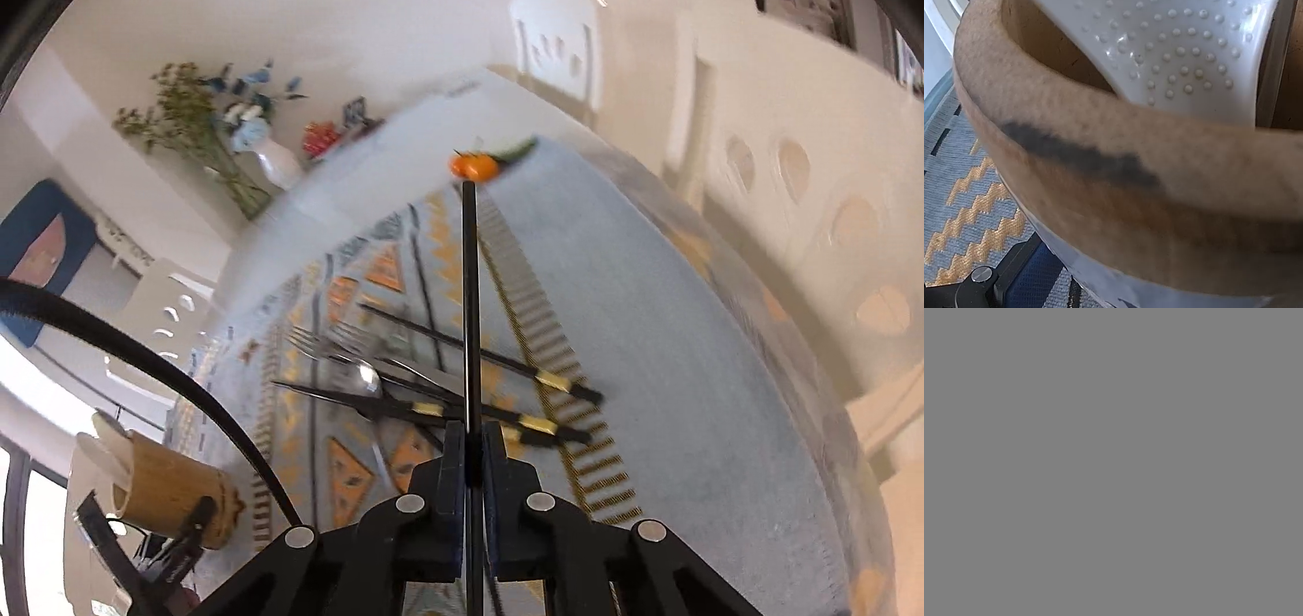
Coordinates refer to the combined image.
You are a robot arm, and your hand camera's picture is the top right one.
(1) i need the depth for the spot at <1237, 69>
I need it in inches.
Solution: roughly 2.6 in
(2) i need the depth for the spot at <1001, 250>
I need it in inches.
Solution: roughly 5.7 in
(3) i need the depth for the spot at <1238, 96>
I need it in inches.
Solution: roughly 2.7 in
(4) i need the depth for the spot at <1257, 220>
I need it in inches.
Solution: roughly 1.0 in
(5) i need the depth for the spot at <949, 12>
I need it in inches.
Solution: roughly 15.0 in
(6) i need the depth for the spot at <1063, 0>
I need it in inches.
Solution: roughly 2.6 in
